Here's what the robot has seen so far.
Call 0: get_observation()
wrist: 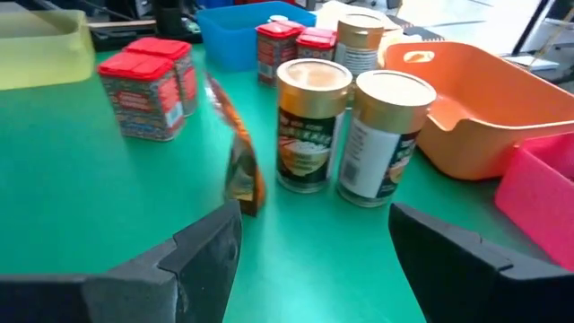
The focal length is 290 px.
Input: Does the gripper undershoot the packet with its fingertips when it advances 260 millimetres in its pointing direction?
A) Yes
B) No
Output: B) No
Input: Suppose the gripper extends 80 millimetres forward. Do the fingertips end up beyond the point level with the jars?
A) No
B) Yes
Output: A) No
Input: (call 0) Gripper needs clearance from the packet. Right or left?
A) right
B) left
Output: A) right
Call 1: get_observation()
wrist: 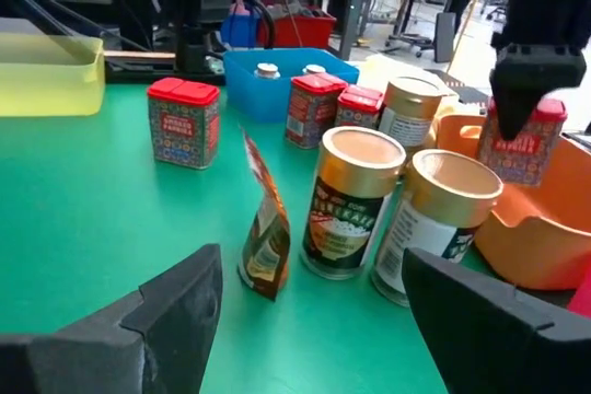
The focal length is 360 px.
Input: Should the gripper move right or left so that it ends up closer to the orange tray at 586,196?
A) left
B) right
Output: B) right
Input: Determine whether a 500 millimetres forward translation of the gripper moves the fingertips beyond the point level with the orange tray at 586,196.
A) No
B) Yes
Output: B) Yes
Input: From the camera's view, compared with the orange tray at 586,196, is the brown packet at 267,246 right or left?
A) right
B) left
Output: B) left
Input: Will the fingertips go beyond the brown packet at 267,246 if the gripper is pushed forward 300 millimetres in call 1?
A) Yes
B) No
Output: A) Yes
